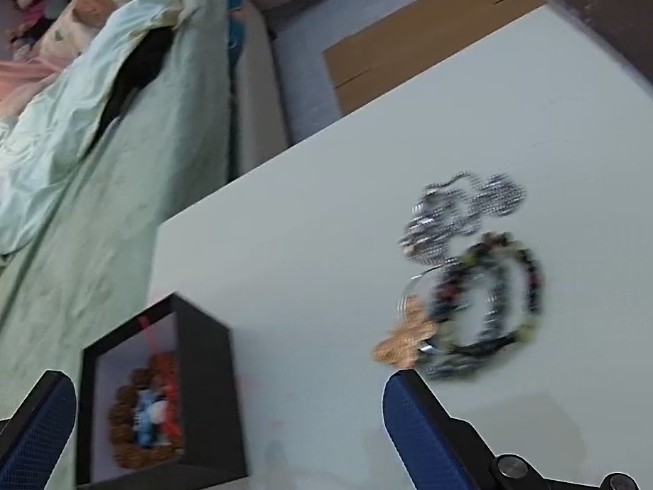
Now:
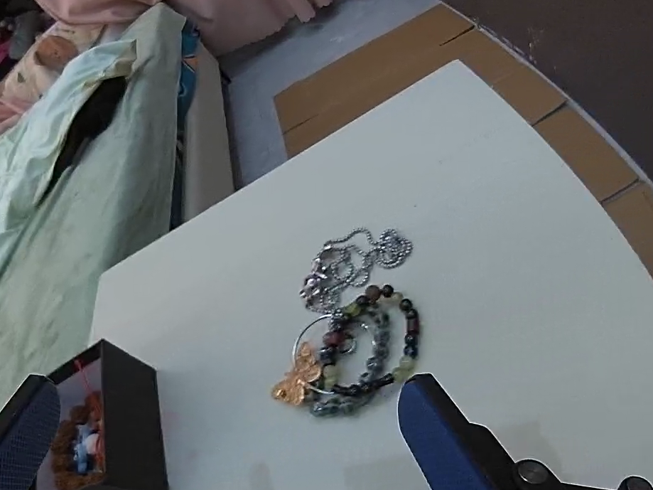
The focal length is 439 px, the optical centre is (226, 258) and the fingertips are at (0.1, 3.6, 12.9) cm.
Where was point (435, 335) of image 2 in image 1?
[560, 290]
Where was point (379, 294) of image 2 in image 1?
[493, 242]
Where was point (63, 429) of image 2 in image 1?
[122, 396]
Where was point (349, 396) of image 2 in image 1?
[470, 356]
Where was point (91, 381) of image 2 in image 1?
[158, 340]
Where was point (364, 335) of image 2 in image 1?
[478, 289]
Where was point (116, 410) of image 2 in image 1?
[193, 371]
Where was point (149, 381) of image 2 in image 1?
[223, 341]
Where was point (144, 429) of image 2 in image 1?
[220, 395]
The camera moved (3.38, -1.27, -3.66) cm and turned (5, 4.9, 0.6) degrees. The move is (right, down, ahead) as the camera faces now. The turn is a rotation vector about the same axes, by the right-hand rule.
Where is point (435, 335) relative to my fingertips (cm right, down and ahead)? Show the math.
In image 1: (560, 290)
Lens distortion: too large to triangulate
Depth by eye ≈ 22.1 cm
Right of the camera ≈ 11.7 cm
Down from the camera ≈ 4.3 cm
From the fingertips = (right, down, depth) - fingertips = (11.7, 4.3, 22.1) - (0.1, 3.6, 12.9) = (11.6, 0.7, 9.2) cm
Between the fingers? no
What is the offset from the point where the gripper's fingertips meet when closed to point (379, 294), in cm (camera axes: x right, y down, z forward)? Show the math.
In image 1: (493, 242)
Lens distortion: too large to triangulate
Depth by eye ≈ 24.9 cm
Right of the camera ≈ 9.1 cm
Down from the camera ≈ 2.1 cm
From the fingertips = (right, down, depth) - fingertips = (9.1, 2.1, 24.9) - (0.1, 3.6, 12.9) = (9.0, -1.5, 12.0) cm
Between the fingers? no
